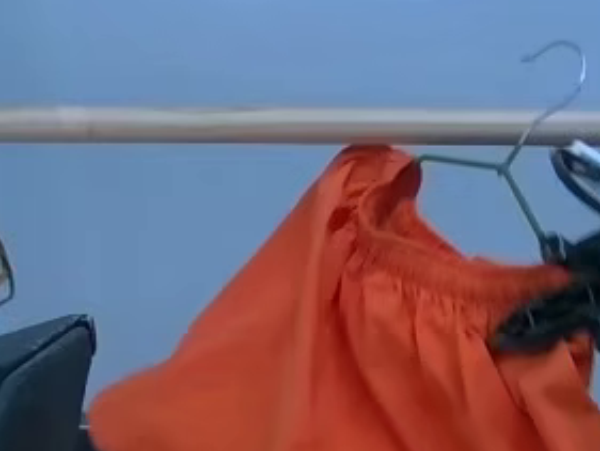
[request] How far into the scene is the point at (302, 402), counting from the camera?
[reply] 53.9 cm
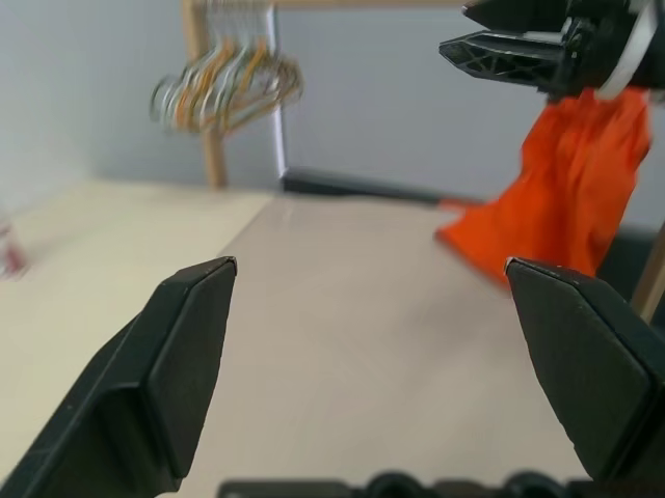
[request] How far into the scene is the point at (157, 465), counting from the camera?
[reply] 6.6 cm
